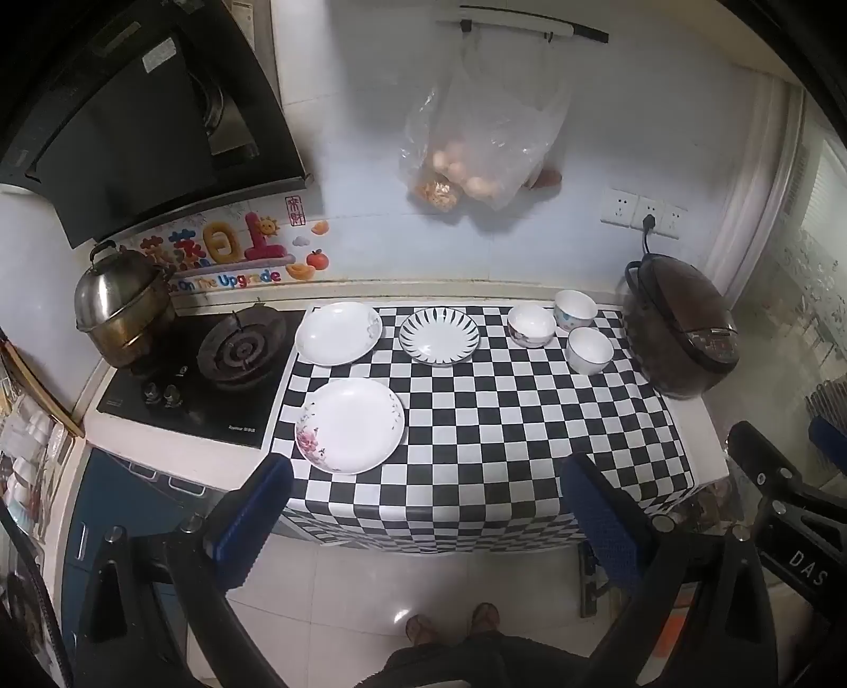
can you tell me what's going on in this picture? it's a wide-angle view of a kitchen with plates and bowls on a checkered cloth, a stove with a metal pot on the left, a dark rice cooker on the right, and two gripper arms reaching in from the bottom.
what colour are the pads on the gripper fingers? they're dark blue.
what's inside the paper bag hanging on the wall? the bag hanging there is actually see-through plastic, and it holds some round, egg-like things.
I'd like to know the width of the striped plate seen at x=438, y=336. 18.8 cm
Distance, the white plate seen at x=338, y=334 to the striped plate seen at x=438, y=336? 24.5 cm
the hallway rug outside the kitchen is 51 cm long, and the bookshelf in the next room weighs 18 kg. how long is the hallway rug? the hallway rug is 51 cm long.
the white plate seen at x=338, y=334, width 21.7 cm
